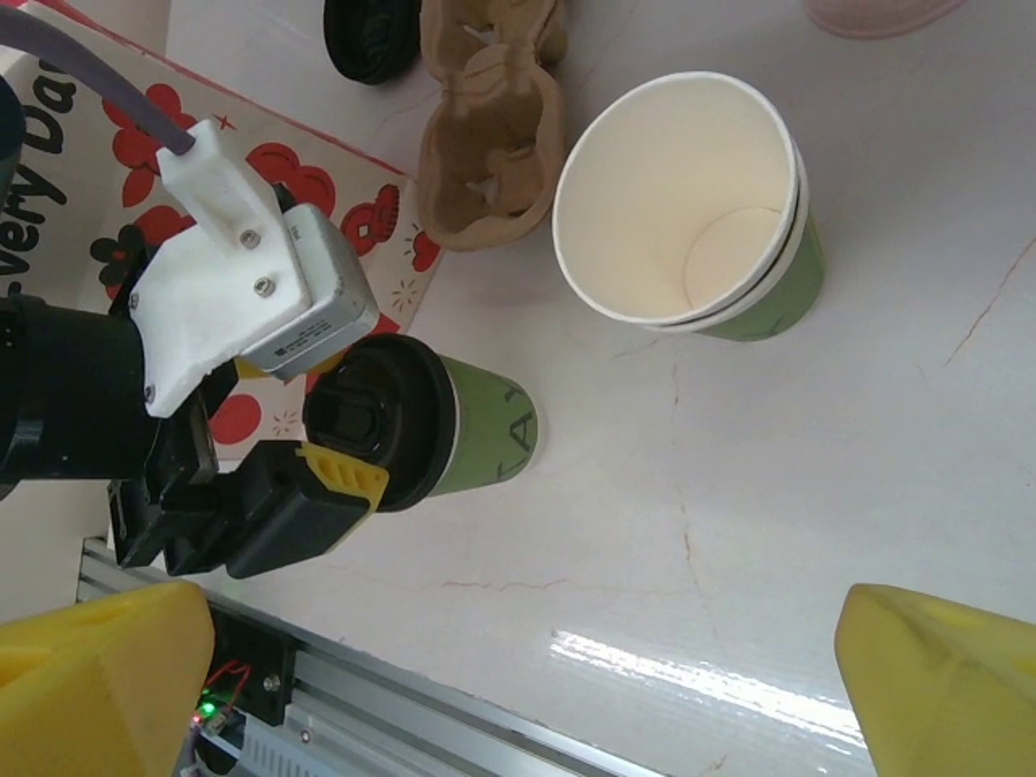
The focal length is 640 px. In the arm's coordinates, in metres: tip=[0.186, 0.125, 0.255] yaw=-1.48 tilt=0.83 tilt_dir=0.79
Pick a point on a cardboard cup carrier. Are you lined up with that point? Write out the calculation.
Cardboard cup carrier: pixel (488, 146)
Spot straight below the gripper: (824, 521)
Error right in the picture ≈ -0.190 m
Error up in the picture ≈ 0.234 m
Picture right, in the arm's axes = (cos(yaw), sin(yaw)) = (cos(-1.48), sin(-1.48)) = (0.091, -0.996)
Picture up, in the arm's axes = (-sin(yaw), cos(yaw)) = (0.996, 0.091)
Move = error right × picture right + error up × picture up = -0.190 × (0.091, -0.996) + 0.234 × (0.996, 0.091) = (0.216, 0.211) m
Target = tip + move = (0.186, 0.125) + (0.216, 0.211) = (0.402, 0.336) m
Distance to move = √(0.216² + 0.211²) = 0.302 m
Lined up (within 0.02 m)? 0.302 ≥ 0.02, so no
